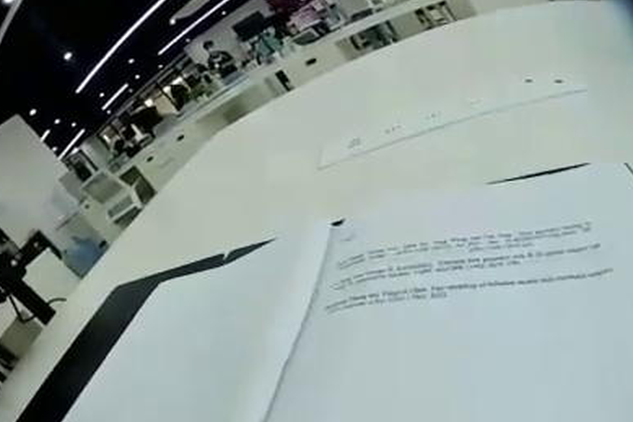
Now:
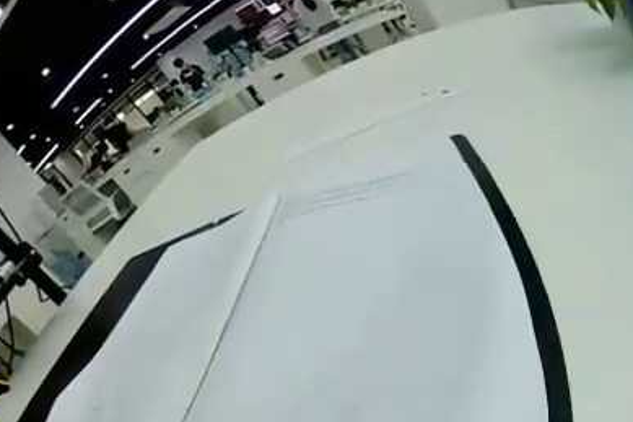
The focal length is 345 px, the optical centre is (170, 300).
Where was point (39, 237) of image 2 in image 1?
[60, 224]
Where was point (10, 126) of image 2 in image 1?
[33, 111]
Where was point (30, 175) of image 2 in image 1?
[52, 161]
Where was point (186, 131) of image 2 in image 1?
[211, 117]
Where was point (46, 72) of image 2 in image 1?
[68, 56]
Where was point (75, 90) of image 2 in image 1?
[100, 75]
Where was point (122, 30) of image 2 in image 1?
[148, 14]
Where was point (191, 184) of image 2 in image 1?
[208, 181]
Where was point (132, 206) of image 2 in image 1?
[150, 199]
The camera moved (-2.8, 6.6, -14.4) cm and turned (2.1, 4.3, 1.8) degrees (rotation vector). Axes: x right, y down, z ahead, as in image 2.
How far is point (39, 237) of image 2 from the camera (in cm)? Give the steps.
Match in image 1: (60, 224)
Lens distortion: too large to triangulate
Depth ~ 424.7 cm
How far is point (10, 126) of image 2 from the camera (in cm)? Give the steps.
Match in image 1: (33, 111)
Lens distortion: too large to triangulate
Depth ~ 461.1 cm
